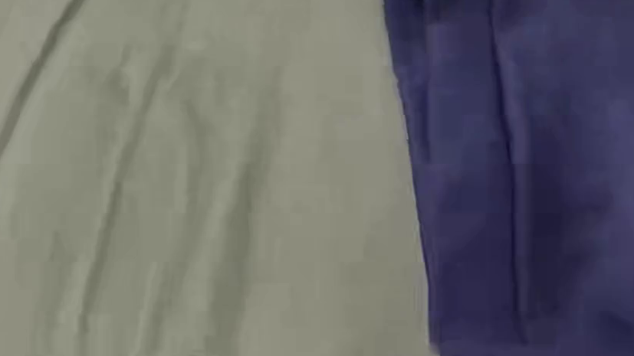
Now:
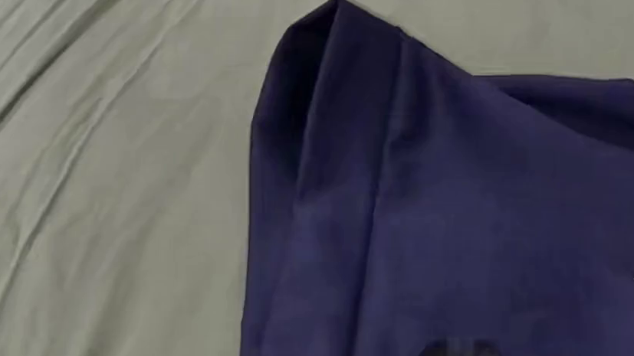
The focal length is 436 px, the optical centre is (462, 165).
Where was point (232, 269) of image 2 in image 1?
[379, 78]
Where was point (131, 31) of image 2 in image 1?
out of view
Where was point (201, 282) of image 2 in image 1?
[352, 91]
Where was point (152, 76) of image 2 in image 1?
out of view
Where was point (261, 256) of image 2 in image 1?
[405, 64]
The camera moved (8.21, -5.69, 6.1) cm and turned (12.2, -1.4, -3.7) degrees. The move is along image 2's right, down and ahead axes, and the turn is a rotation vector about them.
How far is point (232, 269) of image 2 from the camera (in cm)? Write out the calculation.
Match in image 1: (379, 78)
Lens distortion: too large to triangulate
Estimated depth ≈ 21.3 cm
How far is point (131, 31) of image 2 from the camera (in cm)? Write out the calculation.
Match in image 1: out of view, so can't triangulate
Estimated depth ≈ 35.4 cm
